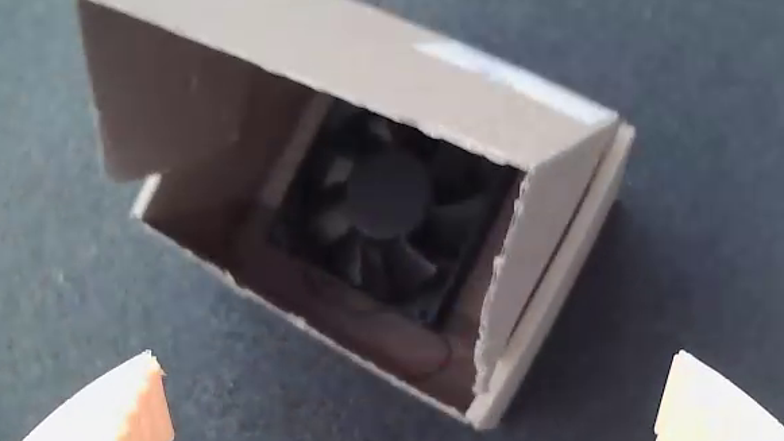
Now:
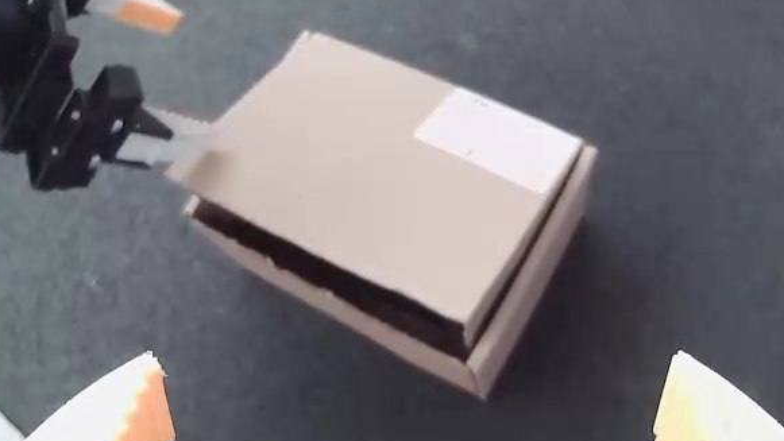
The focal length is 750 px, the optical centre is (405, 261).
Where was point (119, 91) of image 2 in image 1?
moved
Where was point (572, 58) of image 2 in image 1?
[604, 1]
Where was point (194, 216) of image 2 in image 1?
[144, 220]
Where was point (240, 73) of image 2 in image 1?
hidden
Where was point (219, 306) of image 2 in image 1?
[194, 308]
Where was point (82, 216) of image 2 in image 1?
[47, 202]
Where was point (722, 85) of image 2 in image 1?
[781, 38]
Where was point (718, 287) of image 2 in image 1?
[775, 289]
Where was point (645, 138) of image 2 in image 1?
[692, 101]
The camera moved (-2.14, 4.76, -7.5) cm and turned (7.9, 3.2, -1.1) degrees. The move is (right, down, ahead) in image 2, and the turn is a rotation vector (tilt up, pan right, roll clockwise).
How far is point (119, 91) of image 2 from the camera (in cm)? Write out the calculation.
Match in image 1: it moved, so can't triangulate
Estimated depth ≈ 29.3 cm
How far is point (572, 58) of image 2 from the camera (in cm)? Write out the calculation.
Match in image 1: (604, 1)
Lens distortion: too large to triangulate
Estimated depth ≈ 47.3 cm
